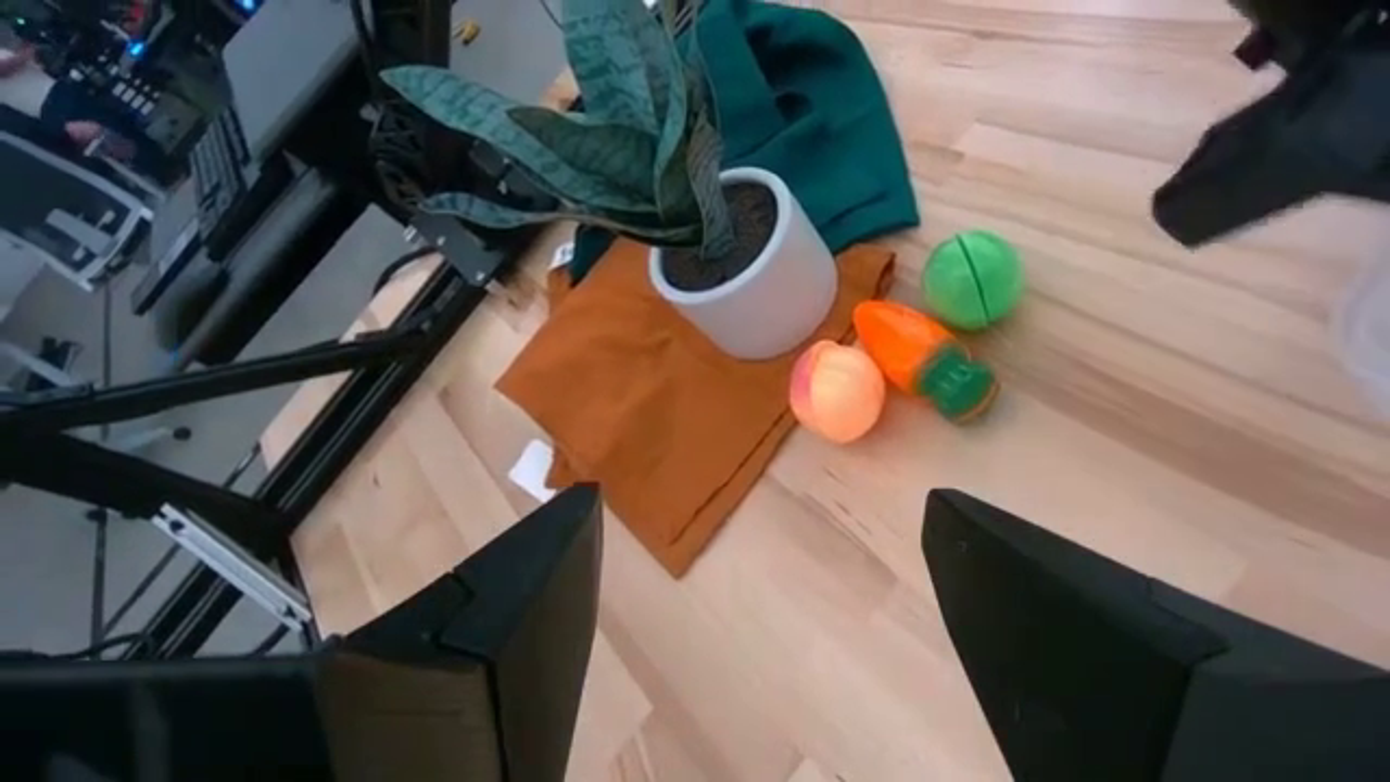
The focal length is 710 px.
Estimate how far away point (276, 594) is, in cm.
59.1
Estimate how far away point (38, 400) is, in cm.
51.2
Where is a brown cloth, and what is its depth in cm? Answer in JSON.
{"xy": [663, 413], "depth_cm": 46.7}
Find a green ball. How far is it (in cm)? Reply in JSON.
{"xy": [971, 274], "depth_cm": 34.8}
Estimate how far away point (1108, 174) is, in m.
0.38
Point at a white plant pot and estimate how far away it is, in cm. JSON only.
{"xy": [761, 313], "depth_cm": 41.0}
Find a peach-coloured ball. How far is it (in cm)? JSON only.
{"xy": [837, 379], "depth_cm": 36.3}
